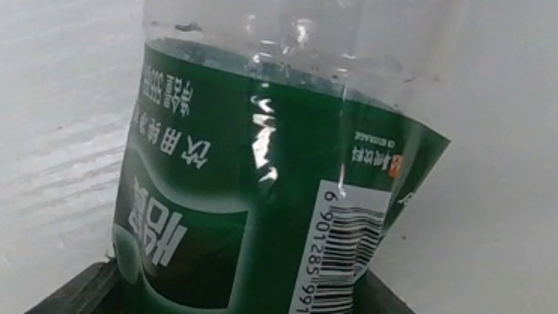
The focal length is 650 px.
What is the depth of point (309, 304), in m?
0.117
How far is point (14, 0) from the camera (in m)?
0.180
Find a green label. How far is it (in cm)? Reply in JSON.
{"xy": [277, 167], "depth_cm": 11.0}
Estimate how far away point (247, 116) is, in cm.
11.0
